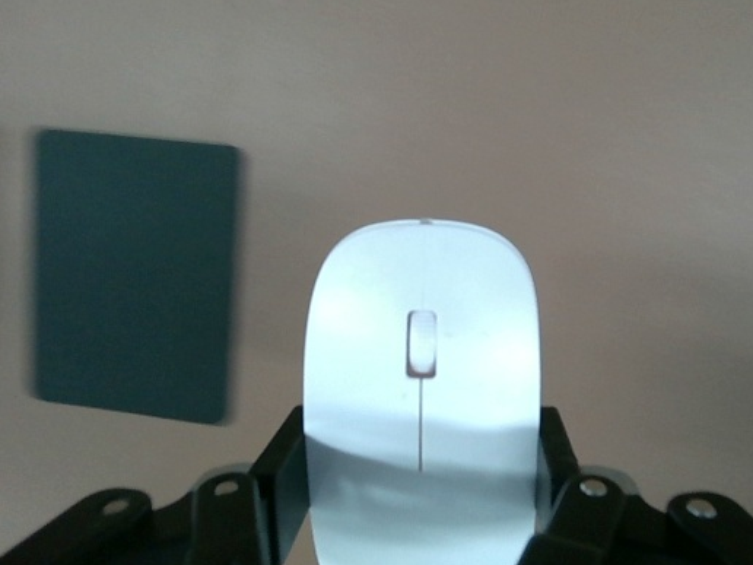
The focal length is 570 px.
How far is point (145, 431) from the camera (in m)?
0.427
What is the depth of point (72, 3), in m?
0.398
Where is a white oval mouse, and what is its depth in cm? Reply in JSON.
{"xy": [421, 370], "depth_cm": 13.0}
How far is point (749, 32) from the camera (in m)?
0.361
